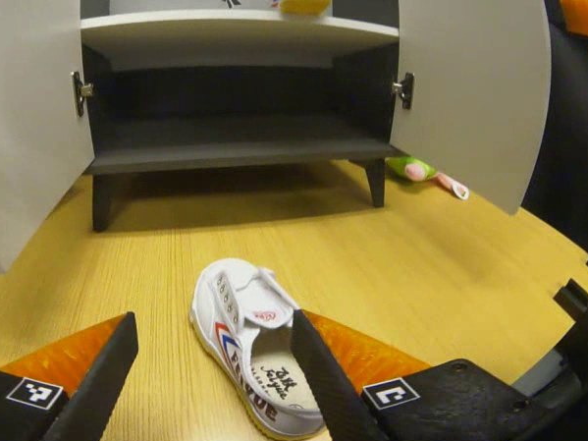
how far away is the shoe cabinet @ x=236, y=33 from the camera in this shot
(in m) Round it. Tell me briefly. The shoe cabinet @ x=236, y=33 lies at roughly 0.34 metres from the camera.
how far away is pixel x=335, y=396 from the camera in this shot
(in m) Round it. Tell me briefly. Pixel x=335, y=396 lies at roughly 0.09 metres from the camera.
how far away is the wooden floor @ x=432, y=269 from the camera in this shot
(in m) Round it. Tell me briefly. The wooden floor @ x=432, y=269 lies at roughly 0.40 metres from the camera.
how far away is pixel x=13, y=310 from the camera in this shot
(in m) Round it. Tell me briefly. Pixel x=13, y=310 lies at roughly 0.24 metres from the camera.
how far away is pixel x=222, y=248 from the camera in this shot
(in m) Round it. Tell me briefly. Pixel x=222, y=248 lies at roughly 0.41 metres from the camera.
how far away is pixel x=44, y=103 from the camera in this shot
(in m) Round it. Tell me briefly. Pixel x=44, y=103 lies at roughly 0.19 metres from the camera.
